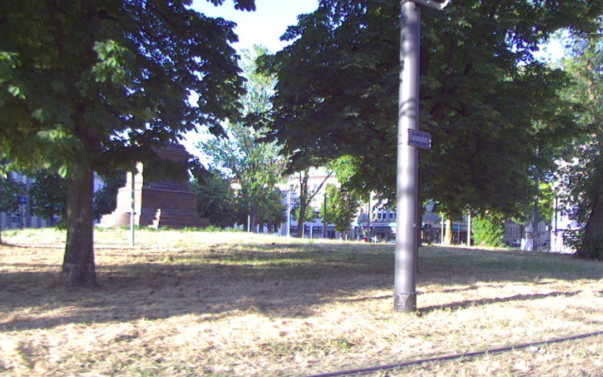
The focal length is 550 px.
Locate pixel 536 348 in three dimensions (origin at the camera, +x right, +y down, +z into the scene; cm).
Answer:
(309, 203, 725)

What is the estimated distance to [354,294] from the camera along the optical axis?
1034 centimetres

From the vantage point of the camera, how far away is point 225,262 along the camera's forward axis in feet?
47.2

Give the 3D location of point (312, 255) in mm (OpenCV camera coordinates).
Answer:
(363, 2147, 18245)

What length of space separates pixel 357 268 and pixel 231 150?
5217 centimetres

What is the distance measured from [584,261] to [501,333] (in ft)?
56.4

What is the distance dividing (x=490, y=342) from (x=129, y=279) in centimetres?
667

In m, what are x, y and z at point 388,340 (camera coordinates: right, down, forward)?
(1.20, 2.00, 7.44)

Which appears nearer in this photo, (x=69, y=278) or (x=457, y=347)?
(x=457, y=347)

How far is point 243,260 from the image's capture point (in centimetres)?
1529

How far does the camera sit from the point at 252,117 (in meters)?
11.8

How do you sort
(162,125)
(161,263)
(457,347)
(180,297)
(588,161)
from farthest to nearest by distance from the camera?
(588,161), (161,263), (162,125), (180,297), (457,347)

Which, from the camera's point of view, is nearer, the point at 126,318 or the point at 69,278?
the point at 126,318

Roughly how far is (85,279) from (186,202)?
97.9 feet

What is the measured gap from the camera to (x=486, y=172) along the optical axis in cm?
1625

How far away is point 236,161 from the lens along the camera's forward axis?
64.2 m

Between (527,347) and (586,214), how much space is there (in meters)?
24.8

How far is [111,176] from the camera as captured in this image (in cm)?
927

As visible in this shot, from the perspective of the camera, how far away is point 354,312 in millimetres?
8534

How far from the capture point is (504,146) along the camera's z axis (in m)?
16.3

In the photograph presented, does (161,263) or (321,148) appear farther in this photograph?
(161,263)

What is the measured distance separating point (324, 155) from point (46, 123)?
4.83 metres

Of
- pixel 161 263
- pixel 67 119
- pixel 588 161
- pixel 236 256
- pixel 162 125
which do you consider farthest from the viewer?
pixel 588 161
